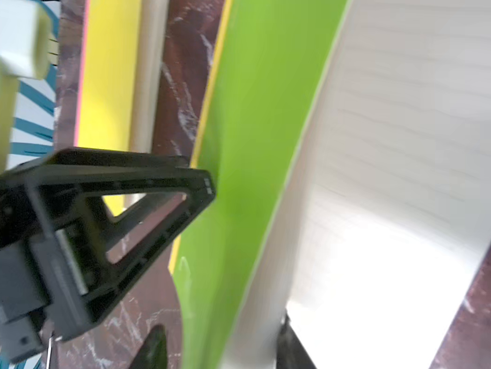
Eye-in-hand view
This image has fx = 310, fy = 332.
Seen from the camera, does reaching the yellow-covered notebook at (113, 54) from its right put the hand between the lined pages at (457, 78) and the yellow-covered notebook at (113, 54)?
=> Yes
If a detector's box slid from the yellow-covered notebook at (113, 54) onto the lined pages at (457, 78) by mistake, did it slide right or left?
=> Right
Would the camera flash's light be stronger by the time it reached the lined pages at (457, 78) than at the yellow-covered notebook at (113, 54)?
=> Yes
